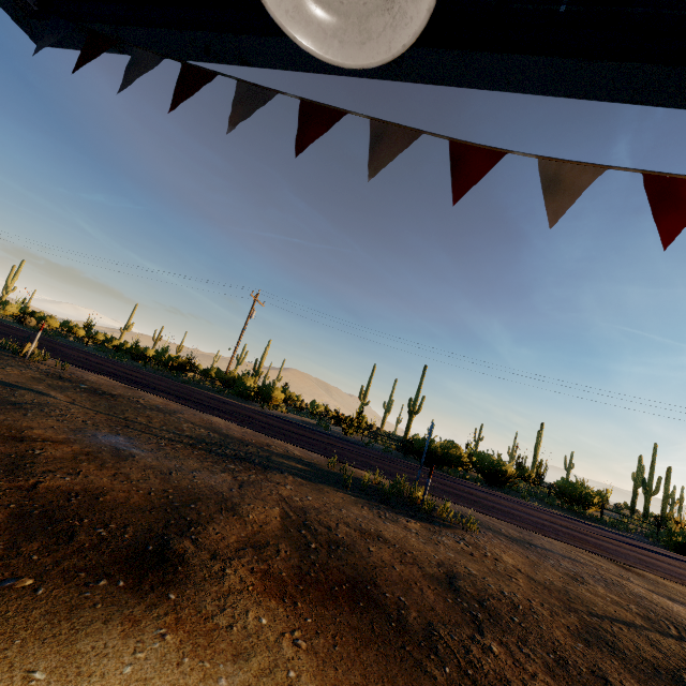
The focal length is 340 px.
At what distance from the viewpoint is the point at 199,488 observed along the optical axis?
4.52 m

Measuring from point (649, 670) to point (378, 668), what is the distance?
3313 mm

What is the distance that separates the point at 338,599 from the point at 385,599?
1.77 feet

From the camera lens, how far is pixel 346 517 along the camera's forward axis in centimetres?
520

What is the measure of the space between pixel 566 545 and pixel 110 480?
9926mm

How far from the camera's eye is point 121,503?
3.52 m

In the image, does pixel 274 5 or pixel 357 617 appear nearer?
pixel 274 5

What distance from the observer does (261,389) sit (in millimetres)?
23141

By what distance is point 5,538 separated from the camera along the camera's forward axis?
8.05 feet

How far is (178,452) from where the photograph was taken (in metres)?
5.79

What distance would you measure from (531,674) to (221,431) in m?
7.58

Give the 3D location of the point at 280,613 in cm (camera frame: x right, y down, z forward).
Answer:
(-47, 202, 255)

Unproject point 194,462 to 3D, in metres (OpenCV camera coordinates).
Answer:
(-2.39, 1.92, 5.52)

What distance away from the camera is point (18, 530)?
2.60 metres

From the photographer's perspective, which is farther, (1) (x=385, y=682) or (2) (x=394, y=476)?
(2) (x=394, y=476)

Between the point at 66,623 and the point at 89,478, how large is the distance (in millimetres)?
2252

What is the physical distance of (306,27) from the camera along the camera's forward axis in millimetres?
1002

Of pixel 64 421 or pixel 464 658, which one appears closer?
pixel 464 658

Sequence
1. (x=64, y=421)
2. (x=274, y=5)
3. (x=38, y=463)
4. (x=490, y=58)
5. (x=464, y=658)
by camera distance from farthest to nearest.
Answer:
(x=64, y=421) > (x=38, y=463) > (x=464, y=658) > (x=490, y=58) > (x=274, y=5)

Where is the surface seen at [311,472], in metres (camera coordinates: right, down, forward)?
(-0.70, 2.85, 7.58)

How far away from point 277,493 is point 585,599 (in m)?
4.75

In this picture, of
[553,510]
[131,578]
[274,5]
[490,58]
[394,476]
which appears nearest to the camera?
[274,5]

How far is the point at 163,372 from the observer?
23984 millimetres
